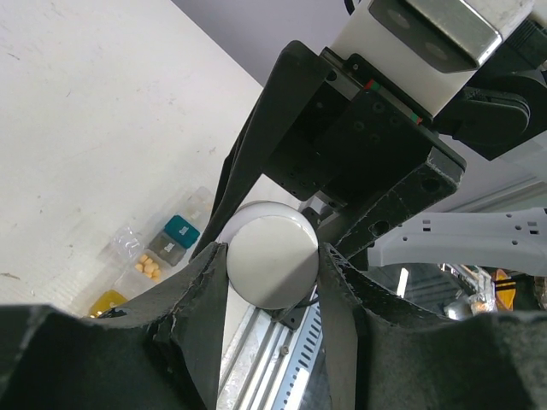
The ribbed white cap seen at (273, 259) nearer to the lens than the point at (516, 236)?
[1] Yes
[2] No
1
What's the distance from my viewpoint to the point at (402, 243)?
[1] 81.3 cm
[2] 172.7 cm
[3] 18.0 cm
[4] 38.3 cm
4
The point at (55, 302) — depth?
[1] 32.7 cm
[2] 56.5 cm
1
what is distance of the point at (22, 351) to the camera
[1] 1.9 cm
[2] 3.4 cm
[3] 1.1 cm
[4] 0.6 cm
2
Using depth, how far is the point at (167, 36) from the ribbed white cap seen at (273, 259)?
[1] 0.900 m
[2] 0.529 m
2
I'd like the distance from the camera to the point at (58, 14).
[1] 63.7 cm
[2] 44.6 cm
2
